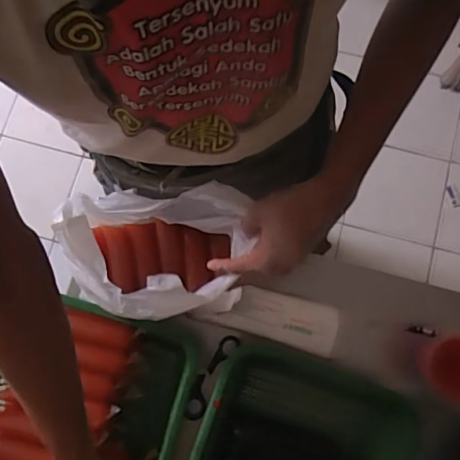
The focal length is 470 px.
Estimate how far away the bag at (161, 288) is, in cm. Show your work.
Edges: (63, 253), (255, 238)
Actual size across the line of sight ≈ 24.9 cm
Size in the image = √((255 - 63)² + (253 - 238)²) = 193 px
Depth = focal length × actual size / size in the image = 470 × 24.9 / 193 = 60.6 cm
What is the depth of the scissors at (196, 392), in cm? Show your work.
Edges: (231, 335), (187, 419)
Actual size across the line of sight ≈ 13.9 cm
Size in the image = √((231 - 187)² + (419 - 335)²) = 95 px
Depth = focal length × actual size / size in the image = 470 × 13.9 / 95 = 68.8 cm
